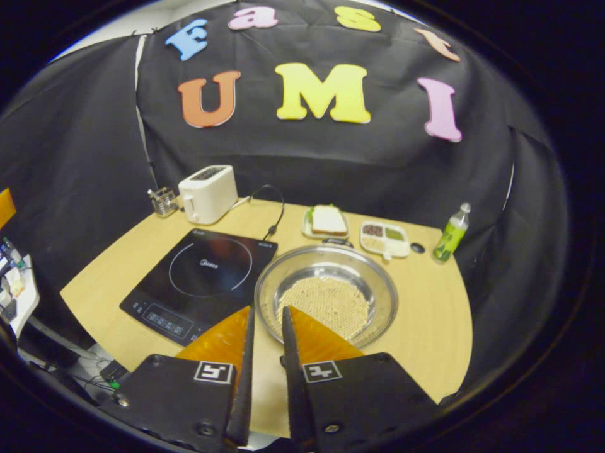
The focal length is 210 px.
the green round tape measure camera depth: not in view
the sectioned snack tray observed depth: 616 mm
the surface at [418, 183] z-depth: 734 mm
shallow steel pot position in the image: [326, 296]
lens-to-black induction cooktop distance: 389 mm
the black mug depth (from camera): not in this picture
